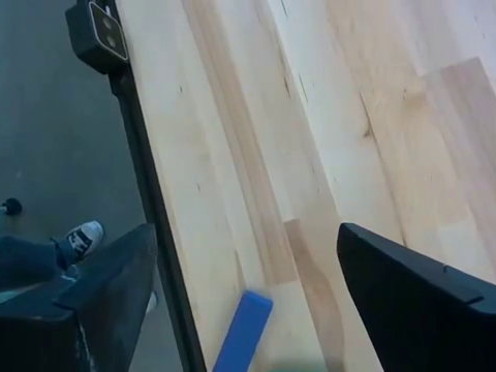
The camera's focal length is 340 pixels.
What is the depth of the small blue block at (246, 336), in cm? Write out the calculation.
Real span ≈ 2.6 cm
Edges: (228, 329), (259, 341)
Span in the image = √((259 − 228)² + (341 − 329)²) = 33 px
Distance from the camera = focal length × real span ÷ span in the image = 340 × 2.6 ÷ 33 = 26.8 cm
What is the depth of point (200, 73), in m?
0.309
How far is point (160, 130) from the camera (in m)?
0.315
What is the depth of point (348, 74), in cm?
27.6
